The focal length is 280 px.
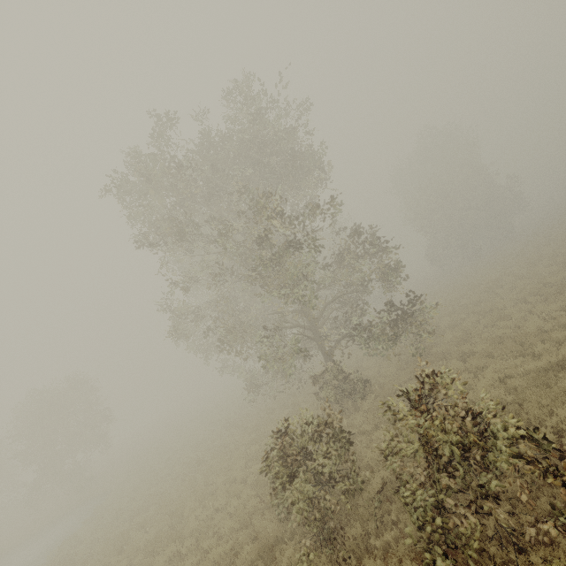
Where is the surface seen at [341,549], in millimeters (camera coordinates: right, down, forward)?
(1330, 6032, 6402)

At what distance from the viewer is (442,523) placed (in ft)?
16.5

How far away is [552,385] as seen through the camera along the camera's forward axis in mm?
7332

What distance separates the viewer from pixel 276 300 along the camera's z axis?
24.5m

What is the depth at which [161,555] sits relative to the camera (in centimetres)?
1009

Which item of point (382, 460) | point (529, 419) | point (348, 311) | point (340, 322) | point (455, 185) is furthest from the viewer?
point (455, 185)

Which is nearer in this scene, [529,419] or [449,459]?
[449,459]

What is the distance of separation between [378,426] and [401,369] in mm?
4842

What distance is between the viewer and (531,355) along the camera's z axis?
32.4ft

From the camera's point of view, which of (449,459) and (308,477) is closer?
(449,459)

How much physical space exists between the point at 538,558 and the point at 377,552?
10.1ft

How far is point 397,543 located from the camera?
6289mm

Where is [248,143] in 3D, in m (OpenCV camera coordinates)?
(-1.68, -6.88, 13.97)

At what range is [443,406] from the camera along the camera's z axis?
4.95 metres

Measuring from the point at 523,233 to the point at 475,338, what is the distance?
29.9 meters

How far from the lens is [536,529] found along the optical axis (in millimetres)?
4793

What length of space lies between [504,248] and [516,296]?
19.9m

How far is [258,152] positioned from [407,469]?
544 inches

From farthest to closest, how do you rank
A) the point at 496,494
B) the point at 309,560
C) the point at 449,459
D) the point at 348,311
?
1. the point at 348,311
2. the point at 309,560
3. the point at 449,459
4. the point at 496,494

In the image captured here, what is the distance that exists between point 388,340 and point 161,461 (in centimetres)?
2054

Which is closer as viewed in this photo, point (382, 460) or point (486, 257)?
point (382, 460)

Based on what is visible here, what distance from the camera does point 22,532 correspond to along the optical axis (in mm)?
24938
